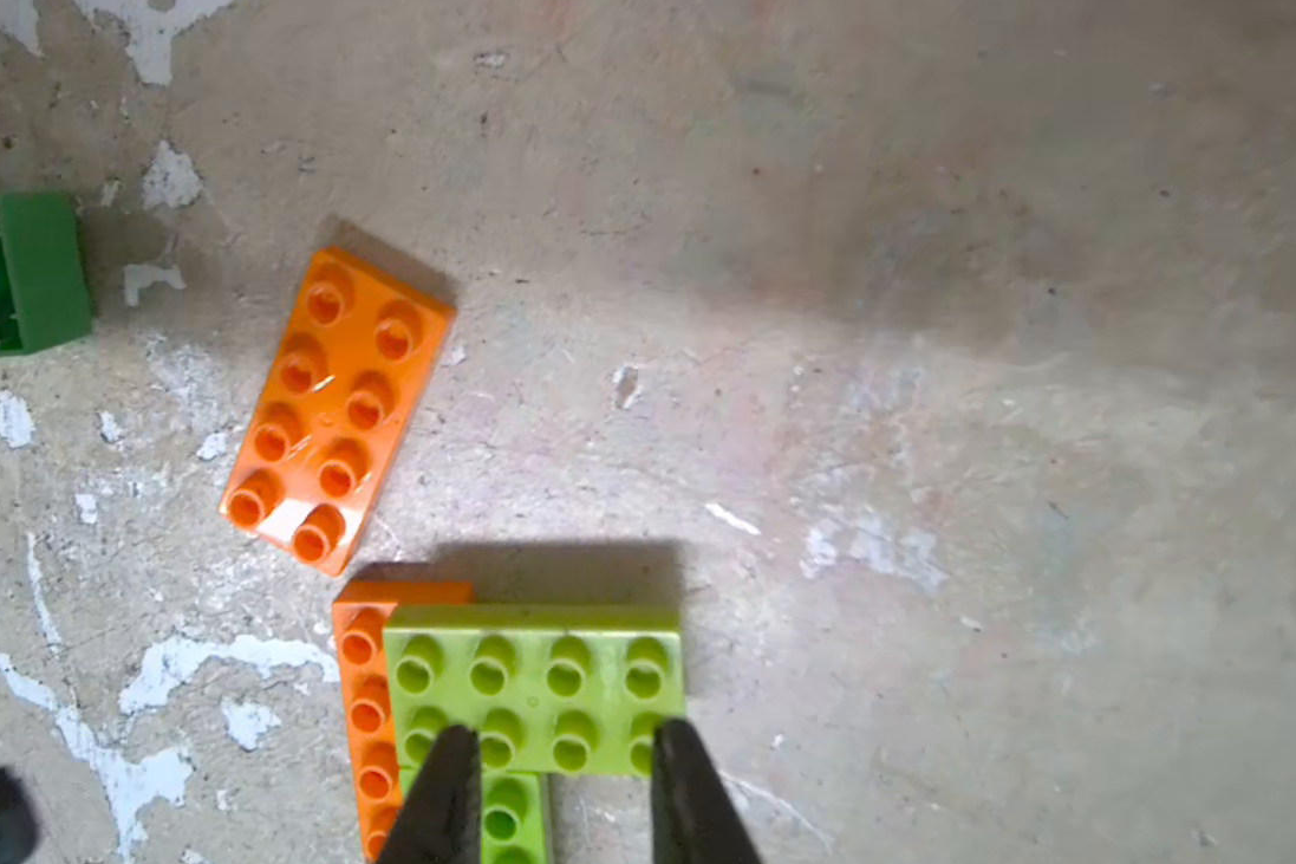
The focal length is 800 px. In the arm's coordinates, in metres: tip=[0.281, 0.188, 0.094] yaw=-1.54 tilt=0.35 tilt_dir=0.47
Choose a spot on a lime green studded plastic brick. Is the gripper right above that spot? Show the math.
Lime green studded plastic brick: at (558, 680)
Where the gripper would land: (621, 499)
Offset right in the picture ≈ -0.011 m
Offset up in the picture ≈ -0.030 m
Picture right, in the arm's axes = (cos(yaw), sin(yaw)) = (cos(-1.54), sin(-1.54)) = (0.031, -1.000)
Picture up, in the arm's axes = (-sin(yaw), cos(yaw)) = (1.000, 0.031)
Move = offset right × picture right + offset up × picture up = -0.011 × (0.031, -1.000) + (-0.030) × (1.000, 0.031) = (-0.030, 0.010) m
Target = tip + move = (0.281, 0.188) + (-0.030, 0.010) = (0.251, 0.198) m
Length of the move = √((-0.030)² + 0.010²) = 0.032 m
Lined up (within 0.02 m)? 0.032 ≥ 0.02, so no
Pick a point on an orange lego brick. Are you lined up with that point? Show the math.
Orange lego brick: at (362, 344)
Where the gripper would land: (621, 499)
Offset right in the picture ≈ -0.055 m
Offset up in the picture ≈ 0.034 m
Picture right, in the arm's axes = (cos(yaw), sin(yaw)) = (cos(-1.54), sin(-1.54)) = (0.031, -1.000)
Picture up, in the arm's axes = (-sin(yaw), cos(yaw)) = (1.000, 0.031)
Move = offset right × picture right + offset up × picture up = -0.055 × (0.031, -1.000) + 0.034 × (1.000, 0.031) = (0.032, 0.056) m
Target = tip + move = (0.281, 0.188) + (0.032, 0.056) = (0.313, 0.244) m
Length of the move = √(0.032² + 0.056²) = 0.064 m
Lined up (within 0.02 m)? 0.064 ≥ 0.02, so no
